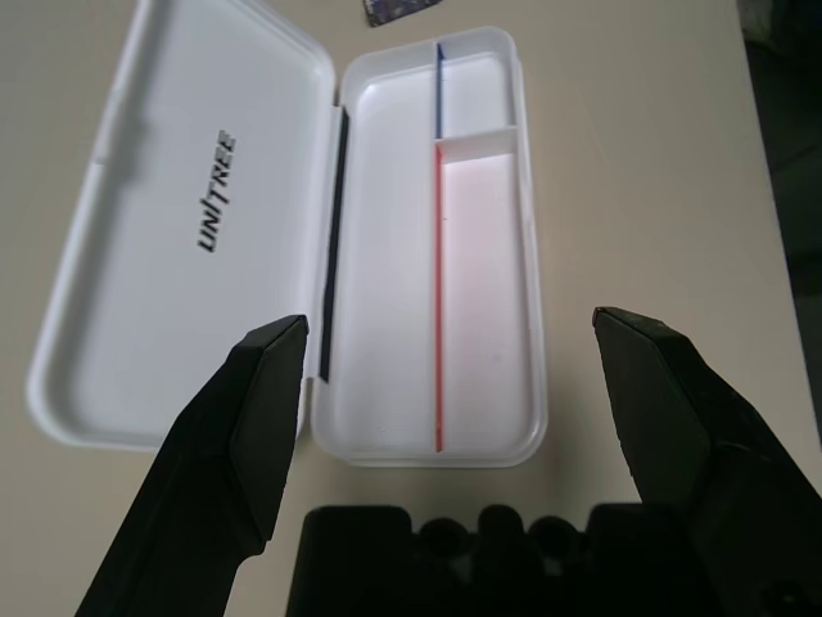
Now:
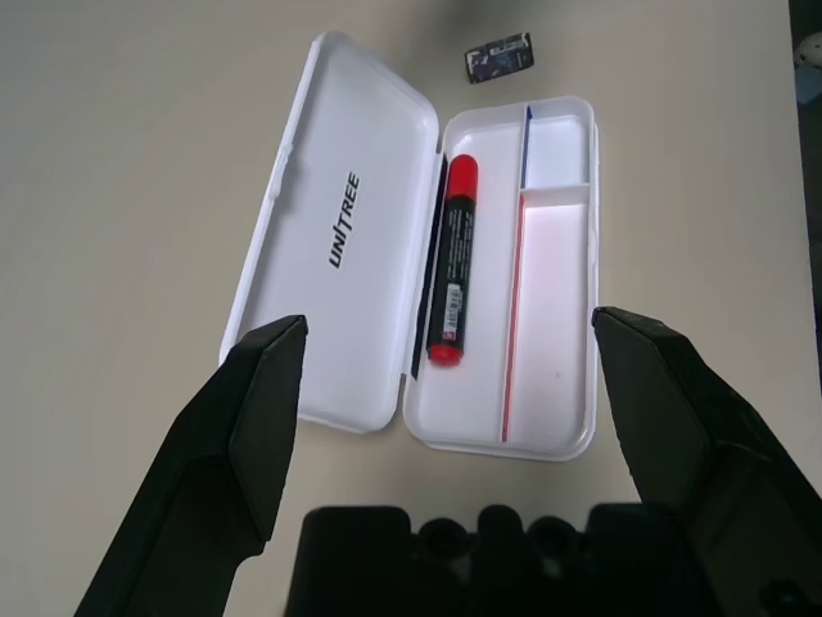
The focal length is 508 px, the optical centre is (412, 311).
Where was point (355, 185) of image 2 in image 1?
[229, 147]
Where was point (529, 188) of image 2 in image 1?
[447, 137]
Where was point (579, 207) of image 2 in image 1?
[506, 157]
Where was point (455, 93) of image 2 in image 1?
[354, 38]
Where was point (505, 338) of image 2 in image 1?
[431, 321]
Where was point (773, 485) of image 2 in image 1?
on the gripper
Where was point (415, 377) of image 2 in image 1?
[326, 379]
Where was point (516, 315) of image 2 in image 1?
[443, 292]
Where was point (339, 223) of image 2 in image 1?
[210, 195]
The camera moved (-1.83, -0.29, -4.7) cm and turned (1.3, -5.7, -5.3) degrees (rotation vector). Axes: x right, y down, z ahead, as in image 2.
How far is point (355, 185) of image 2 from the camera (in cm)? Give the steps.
Same point in image 1: (229, 147)
Lens distortion: small
Without the rotation = (229, 147) rotated by (-1.3, 5.7, 5.3) degrees = (300, 151)
Disparity in x = 300 - 355 = -55 px
Pixels from centre = 300 - 412 = -112 px
Depth = (focal length × move right - pixels from centre × move ahead) / disparity = (508 × (-1.83) - (-112) × (-4.7)) / (-55) = (-929.64 - 526.4) / (-55) = -1456.04 / (-55) = 26.5 cm
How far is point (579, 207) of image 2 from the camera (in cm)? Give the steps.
Same point in image 1: (506, 157)
Lens distortion: small
Without the rotation = (506, 157) rotated by (-1.3, 5.7, 5.3) degrees = (572, 178)
Disparity in y = 178 - 207 = -29 px
Pixels from centre = 178 - 311 = -133 px
Depth = (focal length × move down - pixels from centre × move ahead) / disparity = (508 × (-0.29) - (-133) × (-4.7)) / (-29) = (-147.32 - 625.1) / (-29) = -772.42 / (-29) = 26.6 cm
